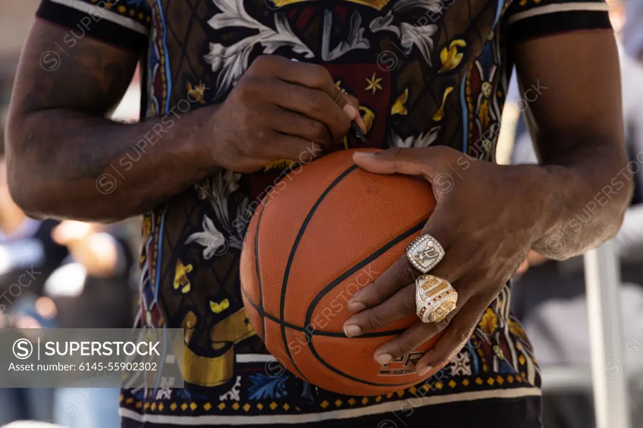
| depth at the diamond-encrusted ring at (434, 298) | 43 in |
| the orange basketball at (331, 268) longest dimension | 10 in |
| the orange basketball at (331, 268) z-depth | 45 in |
